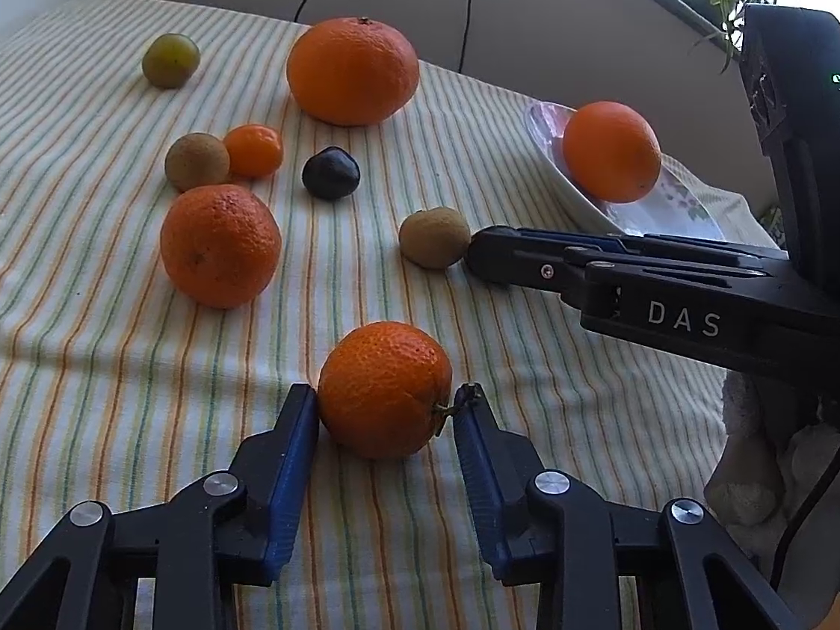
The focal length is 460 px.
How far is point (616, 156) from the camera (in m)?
0.243
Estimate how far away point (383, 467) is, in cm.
12.3
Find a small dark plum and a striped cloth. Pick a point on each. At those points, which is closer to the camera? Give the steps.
Small dark plum: pixel (330, 174), depth ≈ 19.2 cm
Striped cloth: pixel (3, 360), depth ≈ 9.9 cm
Compare the depths: 9.9 < 19.2
Closer: striped cloth
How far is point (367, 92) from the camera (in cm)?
22.3
